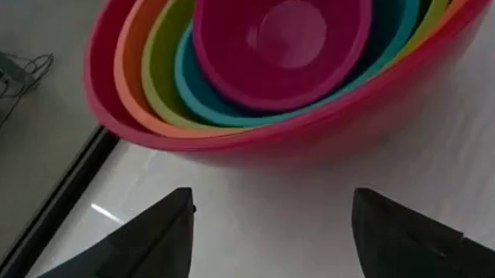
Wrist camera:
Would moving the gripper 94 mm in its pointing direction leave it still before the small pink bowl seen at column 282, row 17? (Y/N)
Y
